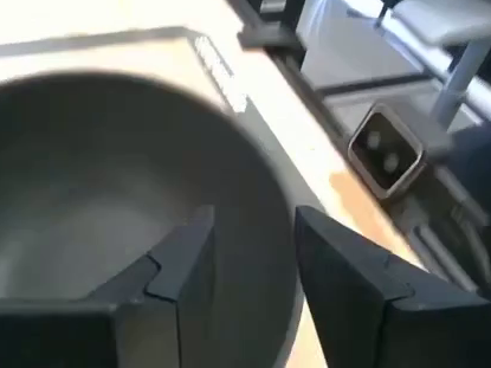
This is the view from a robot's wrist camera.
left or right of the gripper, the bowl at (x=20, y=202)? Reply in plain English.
Compared with the jaws, the bowl at (x=20, y=202) is off to the left.

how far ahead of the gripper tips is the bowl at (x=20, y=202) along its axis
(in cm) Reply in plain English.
Looking down the gripper's axis, the fingertips are behind the bowl at (x=20, y=202) by 7.0 centimeters.

